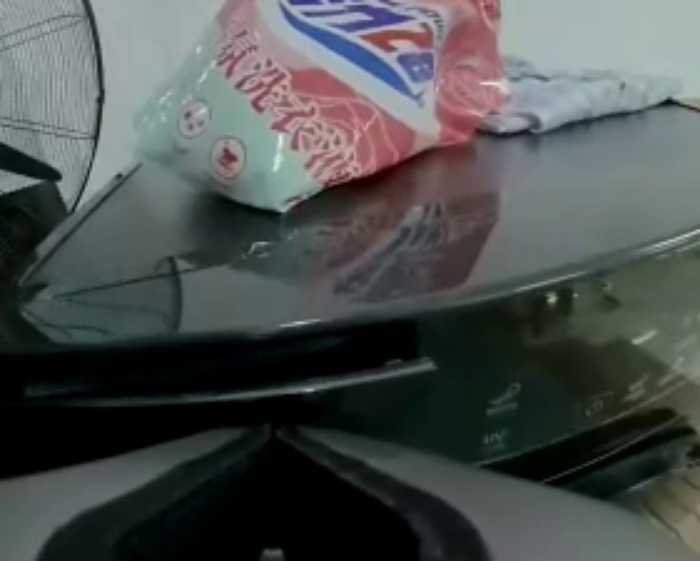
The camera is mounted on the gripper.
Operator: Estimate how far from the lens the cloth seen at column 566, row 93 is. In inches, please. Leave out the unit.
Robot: 10.5
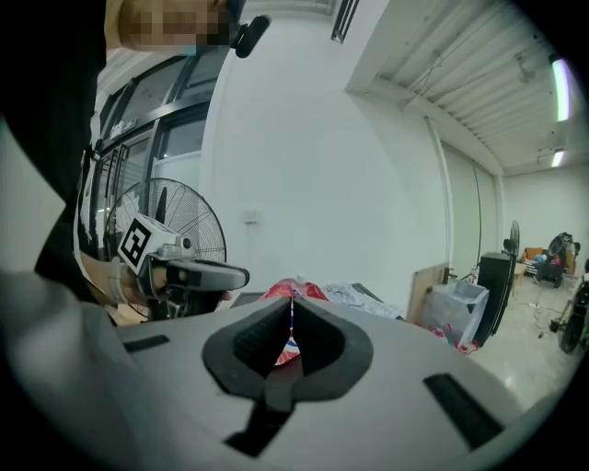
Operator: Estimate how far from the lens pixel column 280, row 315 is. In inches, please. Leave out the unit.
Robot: 3.5
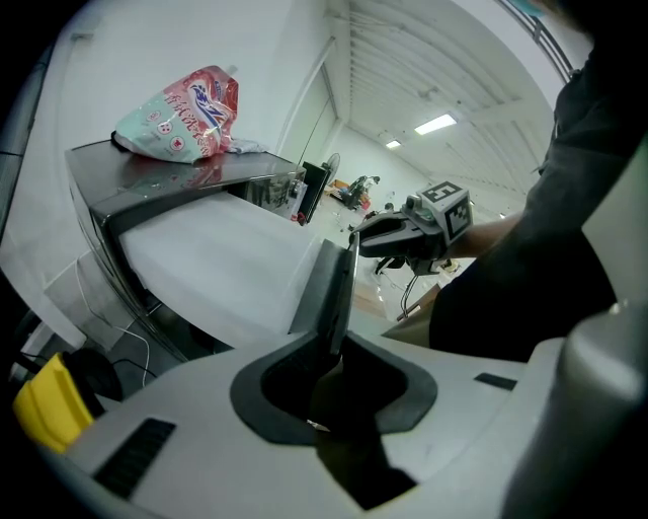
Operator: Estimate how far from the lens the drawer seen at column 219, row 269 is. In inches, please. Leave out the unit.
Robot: 4.9
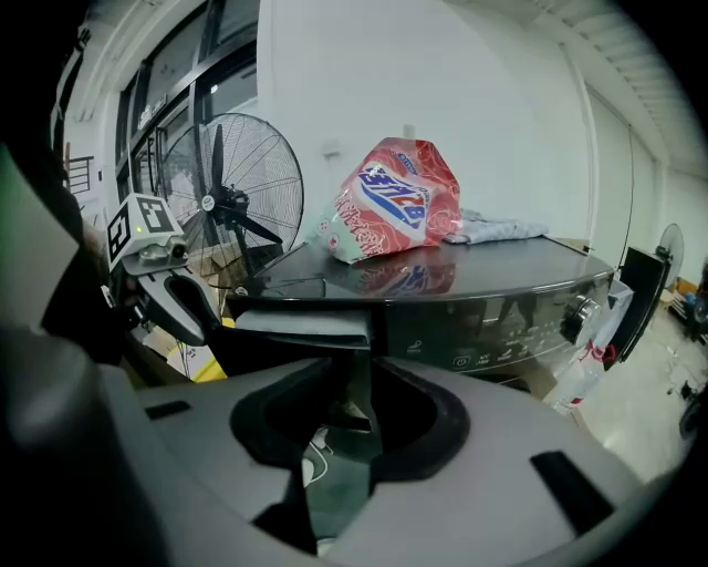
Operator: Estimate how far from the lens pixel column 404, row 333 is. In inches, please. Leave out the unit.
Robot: 5.8
